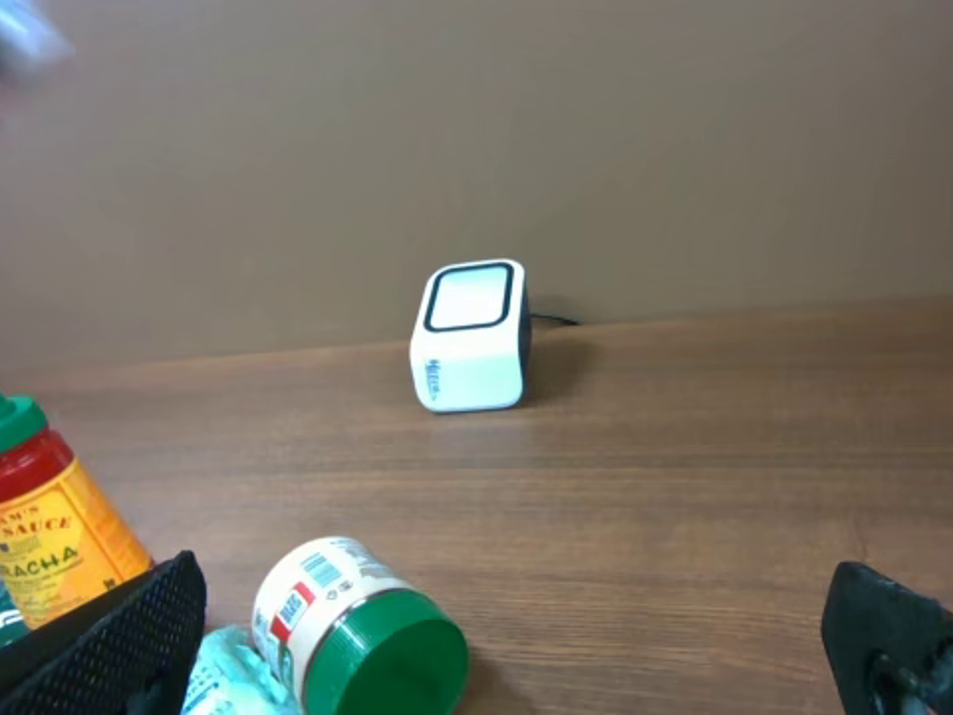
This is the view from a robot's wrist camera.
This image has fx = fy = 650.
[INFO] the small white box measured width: 0.09 m
